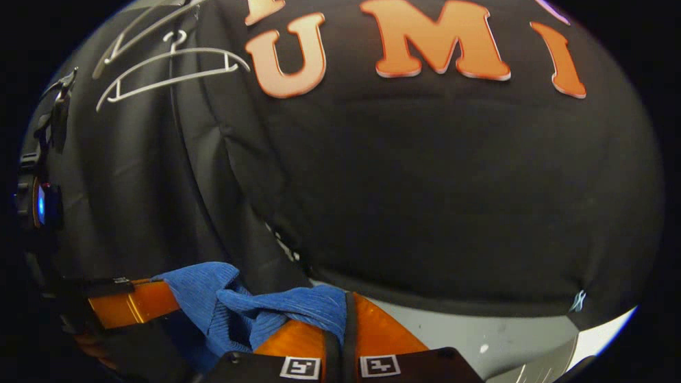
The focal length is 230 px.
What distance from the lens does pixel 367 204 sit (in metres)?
0.741

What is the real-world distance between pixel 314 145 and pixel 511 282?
0.957 metres

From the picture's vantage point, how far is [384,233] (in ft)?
2.528

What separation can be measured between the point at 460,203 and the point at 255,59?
34.83 inches

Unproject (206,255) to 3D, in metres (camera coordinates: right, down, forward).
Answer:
(-0.597, 0.314, 0.817)

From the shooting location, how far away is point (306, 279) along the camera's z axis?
1.001m

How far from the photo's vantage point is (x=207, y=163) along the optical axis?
0.839m

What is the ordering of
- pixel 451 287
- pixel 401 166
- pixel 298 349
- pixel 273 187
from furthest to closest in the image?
pixel 273 187 → pixel 451 287 → pixel 401 166 → pixel 298 349

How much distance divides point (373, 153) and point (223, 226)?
755 mm

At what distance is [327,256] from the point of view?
970 mm

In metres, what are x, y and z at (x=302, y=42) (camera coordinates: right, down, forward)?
(-0.114, -0.529, 0.531)

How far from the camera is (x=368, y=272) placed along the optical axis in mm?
907

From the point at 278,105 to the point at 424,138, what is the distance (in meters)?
0.501

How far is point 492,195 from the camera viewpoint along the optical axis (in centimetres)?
53.5

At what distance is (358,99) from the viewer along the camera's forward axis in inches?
22.75

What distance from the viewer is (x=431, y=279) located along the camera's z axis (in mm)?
764

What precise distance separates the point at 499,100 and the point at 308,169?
25.99 inches

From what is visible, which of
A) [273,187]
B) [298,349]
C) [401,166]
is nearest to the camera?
[298,349]

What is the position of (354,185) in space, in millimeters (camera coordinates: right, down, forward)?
(46, -23, 728)

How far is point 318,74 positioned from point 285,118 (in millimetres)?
219

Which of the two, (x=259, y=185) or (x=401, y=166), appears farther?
(x=259, y=185)

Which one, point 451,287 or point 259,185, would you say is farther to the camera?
point 259,185

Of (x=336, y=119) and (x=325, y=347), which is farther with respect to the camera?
(x=336, y=119)
